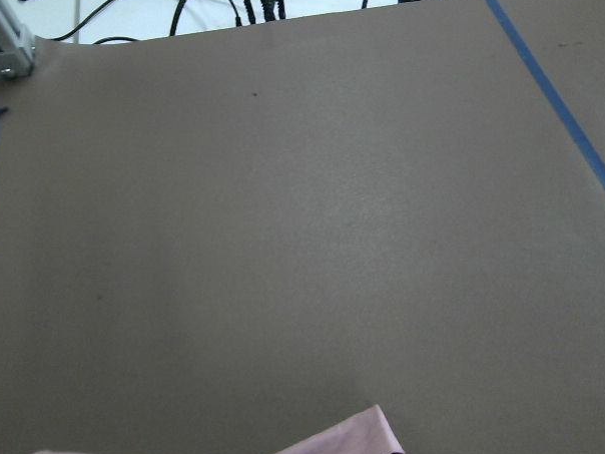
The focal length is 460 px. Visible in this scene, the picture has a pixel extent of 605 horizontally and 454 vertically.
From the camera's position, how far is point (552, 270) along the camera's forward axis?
0.887 ft

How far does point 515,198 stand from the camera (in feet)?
0.968

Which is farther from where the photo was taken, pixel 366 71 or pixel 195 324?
pixel 366 71

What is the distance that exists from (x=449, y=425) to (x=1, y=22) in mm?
369

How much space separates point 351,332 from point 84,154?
0.700 ft

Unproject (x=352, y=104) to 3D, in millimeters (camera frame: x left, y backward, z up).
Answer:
(-36, -337, 89)

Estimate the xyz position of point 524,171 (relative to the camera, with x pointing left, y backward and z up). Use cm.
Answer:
(-14.7, -30.6, 3.7)

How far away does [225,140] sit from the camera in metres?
0.321

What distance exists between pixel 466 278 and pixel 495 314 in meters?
0.025

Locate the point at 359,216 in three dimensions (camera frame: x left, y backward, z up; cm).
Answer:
(-3.6, -29.0, 0.6)

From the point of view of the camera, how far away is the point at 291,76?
1.151ft

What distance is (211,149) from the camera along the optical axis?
1.040 ft

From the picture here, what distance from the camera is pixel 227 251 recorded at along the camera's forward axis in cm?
27.9

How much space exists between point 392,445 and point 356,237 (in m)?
0.116

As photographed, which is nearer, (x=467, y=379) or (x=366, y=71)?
(x=467, y=379)

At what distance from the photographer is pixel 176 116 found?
0.332 metres

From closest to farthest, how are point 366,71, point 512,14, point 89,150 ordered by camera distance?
point 89,150
point 366,71
point 512,14

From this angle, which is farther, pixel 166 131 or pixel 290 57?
pixel 290 57

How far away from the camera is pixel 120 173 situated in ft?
1.009

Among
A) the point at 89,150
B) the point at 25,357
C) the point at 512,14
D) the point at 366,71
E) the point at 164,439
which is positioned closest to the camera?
the point at 164,439

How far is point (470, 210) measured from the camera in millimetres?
291

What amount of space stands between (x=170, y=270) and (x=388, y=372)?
136mm

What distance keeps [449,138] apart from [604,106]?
0.122 metres
